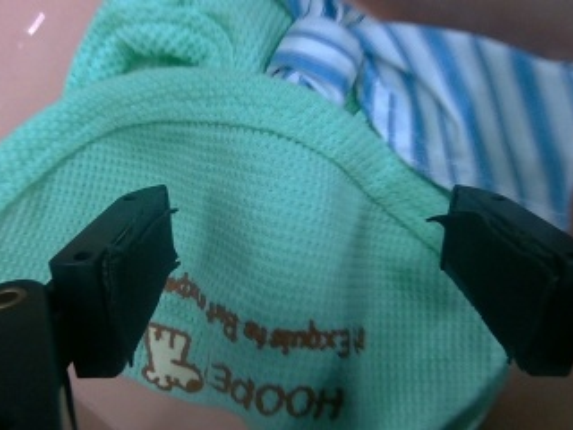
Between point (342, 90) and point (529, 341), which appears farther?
point (342, 90)

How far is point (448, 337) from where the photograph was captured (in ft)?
0.378

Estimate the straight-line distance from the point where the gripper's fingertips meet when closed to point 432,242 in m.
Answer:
0.034

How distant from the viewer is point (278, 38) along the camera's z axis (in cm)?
10.7

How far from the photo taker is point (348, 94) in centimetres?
10.9

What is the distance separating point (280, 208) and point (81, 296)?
0.164ft

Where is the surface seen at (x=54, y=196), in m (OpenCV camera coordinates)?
(-0.062, -0.005, 0.103)

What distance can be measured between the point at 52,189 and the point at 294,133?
0.066 m

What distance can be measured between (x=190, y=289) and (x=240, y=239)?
2.1 cm

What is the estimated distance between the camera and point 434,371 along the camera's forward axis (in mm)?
114

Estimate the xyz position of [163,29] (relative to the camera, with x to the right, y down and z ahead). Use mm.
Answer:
(-35, -52, 109)

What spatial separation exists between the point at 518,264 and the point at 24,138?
130mm

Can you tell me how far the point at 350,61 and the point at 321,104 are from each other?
0.053 feet

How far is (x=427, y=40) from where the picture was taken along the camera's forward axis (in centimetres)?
10.0

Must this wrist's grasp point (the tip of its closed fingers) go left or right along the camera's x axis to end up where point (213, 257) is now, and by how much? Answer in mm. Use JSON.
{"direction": "left", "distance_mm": 28}

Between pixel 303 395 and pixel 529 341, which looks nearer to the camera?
pixel 529 341

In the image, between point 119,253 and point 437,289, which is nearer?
point 119,253

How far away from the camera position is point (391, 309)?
4.57 inches

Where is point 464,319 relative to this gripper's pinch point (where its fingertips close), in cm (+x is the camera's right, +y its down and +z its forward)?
(4.4, 2.9, 0.2)

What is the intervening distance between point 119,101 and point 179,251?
46 millimetres

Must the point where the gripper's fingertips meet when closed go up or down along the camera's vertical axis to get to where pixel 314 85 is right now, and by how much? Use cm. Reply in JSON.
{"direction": "up", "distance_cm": 3.6}

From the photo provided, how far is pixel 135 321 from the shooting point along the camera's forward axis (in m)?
0.078

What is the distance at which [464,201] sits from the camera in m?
0.092

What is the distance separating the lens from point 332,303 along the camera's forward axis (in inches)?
4.11

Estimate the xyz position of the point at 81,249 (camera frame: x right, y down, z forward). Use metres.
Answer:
(-0.037, 0.006, 0.070)
